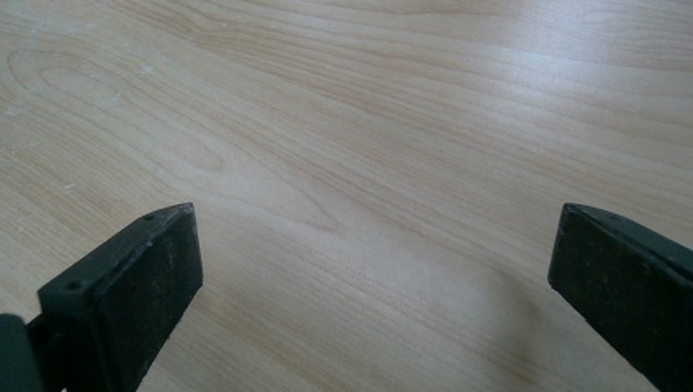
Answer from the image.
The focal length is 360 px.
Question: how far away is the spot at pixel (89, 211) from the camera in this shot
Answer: roughly 12 cm

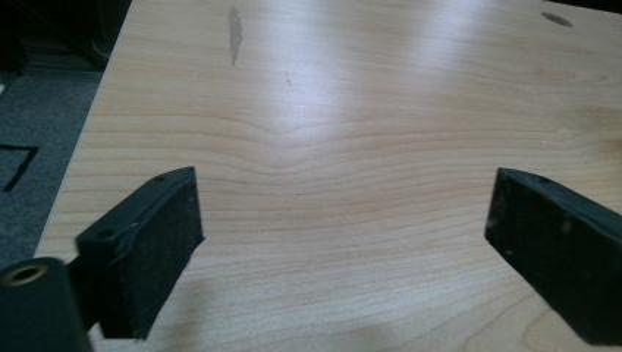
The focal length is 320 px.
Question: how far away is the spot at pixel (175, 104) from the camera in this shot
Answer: roughly 19 cm

